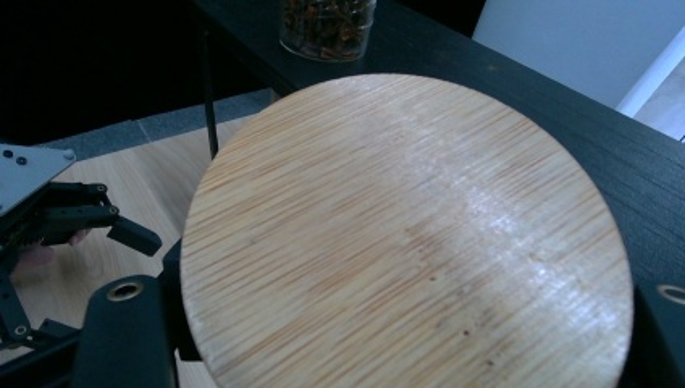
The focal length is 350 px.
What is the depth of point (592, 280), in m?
0.064
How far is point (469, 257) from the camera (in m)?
0.066
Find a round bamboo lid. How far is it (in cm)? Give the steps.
Location: (404, 235)
Edges: (184, 231), (617, 231)
Size in pixels = 617 - 184 = 433 px
Real size: about 8.6 cm
Distance from the camera = focal length * real size / size in pixels = 350 * 8.6 / 433 = 7.0 cm
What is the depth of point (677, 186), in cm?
19.2
